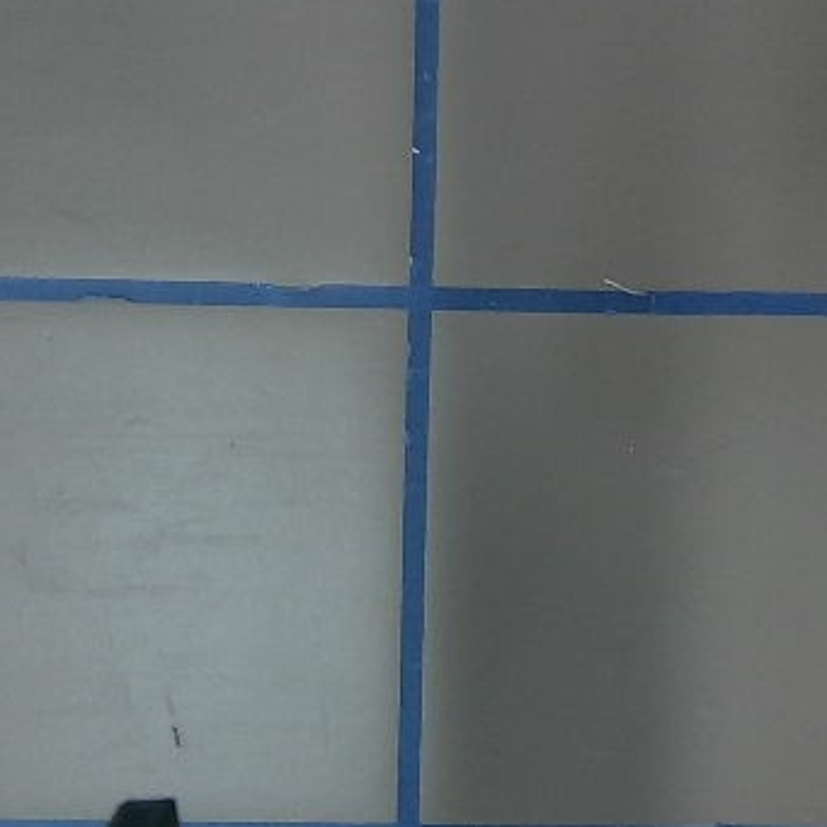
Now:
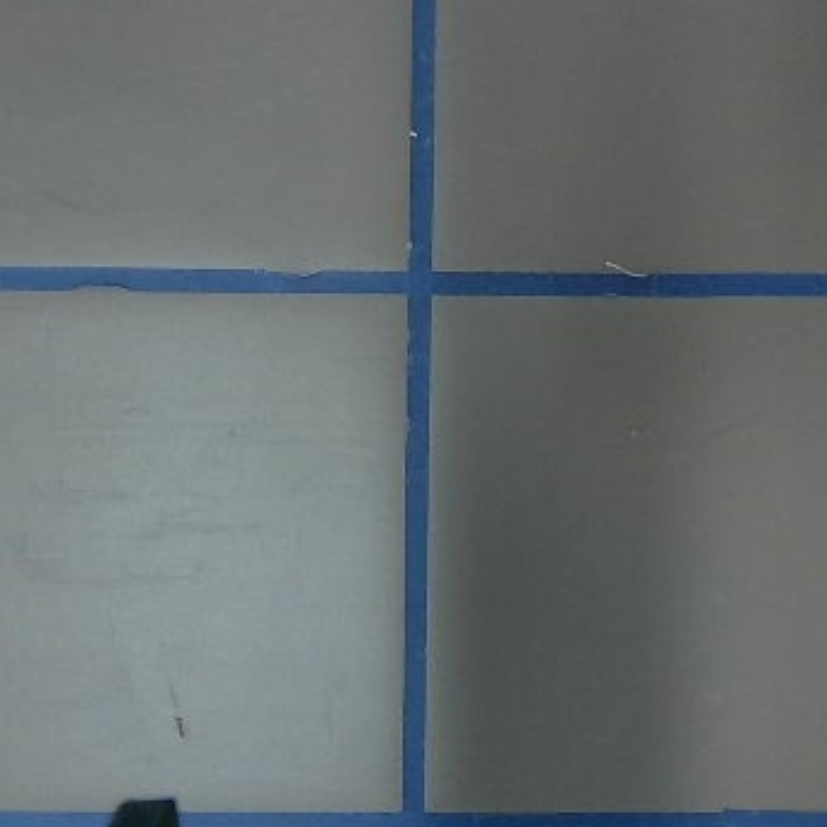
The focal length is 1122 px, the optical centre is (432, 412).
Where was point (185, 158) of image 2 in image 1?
[189, 172]
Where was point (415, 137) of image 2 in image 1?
[417, 154]
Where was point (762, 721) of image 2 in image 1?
[756, 737]
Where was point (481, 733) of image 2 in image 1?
[476, 746]
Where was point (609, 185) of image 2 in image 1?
[609, 203]
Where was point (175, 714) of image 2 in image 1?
[172, 724]
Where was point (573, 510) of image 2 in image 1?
[570, 525]
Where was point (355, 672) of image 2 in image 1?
[351, 684]
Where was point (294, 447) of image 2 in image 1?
[294, 459]
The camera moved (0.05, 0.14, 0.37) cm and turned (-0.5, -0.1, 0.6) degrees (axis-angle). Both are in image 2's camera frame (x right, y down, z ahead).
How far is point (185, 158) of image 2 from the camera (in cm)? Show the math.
Same point in image 1: (189, 172)
Lens distortion: small
Corrected for the turn = (189, 172) rotated by (0.5, 0.1, -0.6) degrees = (188, 164)
Parallax in y = 164 − 158 = 6 px, too small to triangulate
Depth by eye ≈ 46.1 cm
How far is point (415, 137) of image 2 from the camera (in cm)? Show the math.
Same point in image 1: (417, 154)
Lens distortion: small
Corrected for the turn = (417, 154) rotated by (0.5, 0.1, -0.6) degrees = (416, 144)
Parallax in y = 144 − 137 = 7 px, too small to triangulate
Depth by eye ≈ 46.1 cm
